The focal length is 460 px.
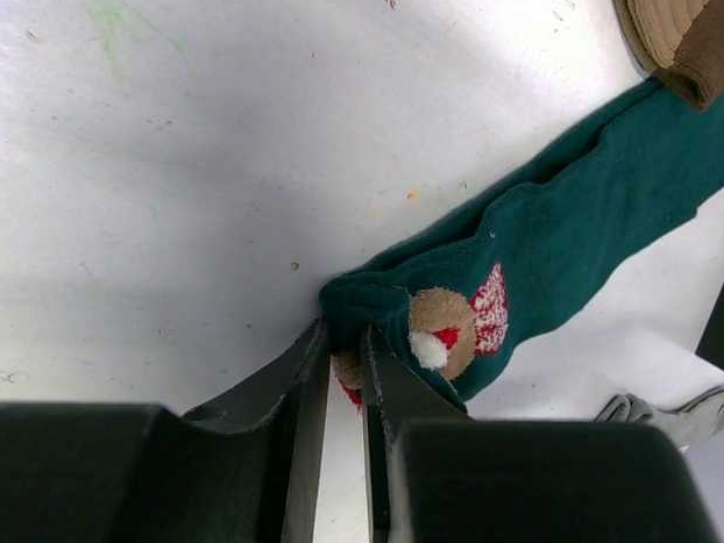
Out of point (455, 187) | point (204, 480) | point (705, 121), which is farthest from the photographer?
point (705, 121)

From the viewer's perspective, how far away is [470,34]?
0.425 feet

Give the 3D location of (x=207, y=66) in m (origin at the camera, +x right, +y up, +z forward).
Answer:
(-0.034, 0.045, 0.101)

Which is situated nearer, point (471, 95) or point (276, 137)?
point (276, 137)

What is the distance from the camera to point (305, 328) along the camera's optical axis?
150 millimetres

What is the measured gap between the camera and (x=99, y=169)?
9.9 centimetres

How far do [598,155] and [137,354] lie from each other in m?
0.172

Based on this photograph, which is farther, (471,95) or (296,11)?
(471,95)

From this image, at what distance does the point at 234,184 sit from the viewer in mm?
116

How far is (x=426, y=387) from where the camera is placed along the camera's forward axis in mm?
90

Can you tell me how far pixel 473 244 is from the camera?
6.18 inches

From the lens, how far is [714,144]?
0.701 ft

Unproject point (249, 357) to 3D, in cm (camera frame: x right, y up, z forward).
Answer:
(-3.6, -2.7, 14.4)

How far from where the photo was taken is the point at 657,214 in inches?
8.61

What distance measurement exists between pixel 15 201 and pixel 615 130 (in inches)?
7.48

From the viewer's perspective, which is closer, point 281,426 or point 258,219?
point 281,426

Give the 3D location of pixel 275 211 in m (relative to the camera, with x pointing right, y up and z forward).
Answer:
(-0.024, 0.017, 0.125)

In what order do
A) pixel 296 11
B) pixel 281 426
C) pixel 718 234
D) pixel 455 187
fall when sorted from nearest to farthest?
pixel 281 426, pixel 296 11, pixel 455 187, pixel 718 234

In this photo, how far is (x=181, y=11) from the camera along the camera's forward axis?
0.093 m

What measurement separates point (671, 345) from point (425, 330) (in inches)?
10.82

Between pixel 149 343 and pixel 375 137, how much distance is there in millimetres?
85

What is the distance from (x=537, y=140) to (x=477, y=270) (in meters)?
0.052
